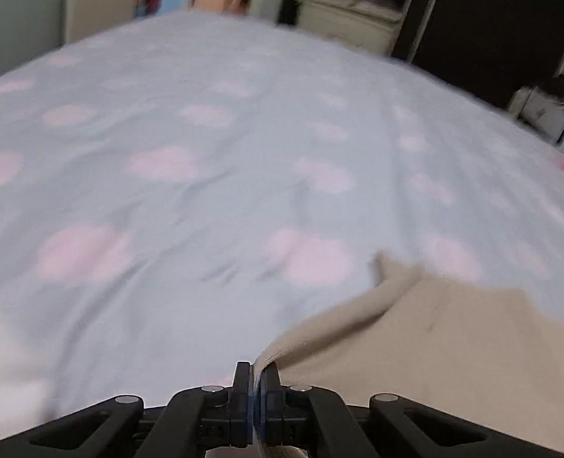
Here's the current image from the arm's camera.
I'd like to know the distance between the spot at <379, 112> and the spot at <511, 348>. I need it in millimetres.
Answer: 455
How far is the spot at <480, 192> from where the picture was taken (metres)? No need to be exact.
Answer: 0.50
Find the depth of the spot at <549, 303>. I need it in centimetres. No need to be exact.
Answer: 35
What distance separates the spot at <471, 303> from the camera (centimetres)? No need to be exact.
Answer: 29
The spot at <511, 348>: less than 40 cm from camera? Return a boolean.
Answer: true
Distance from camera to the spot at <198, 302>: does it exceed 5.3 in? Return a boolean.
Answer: true
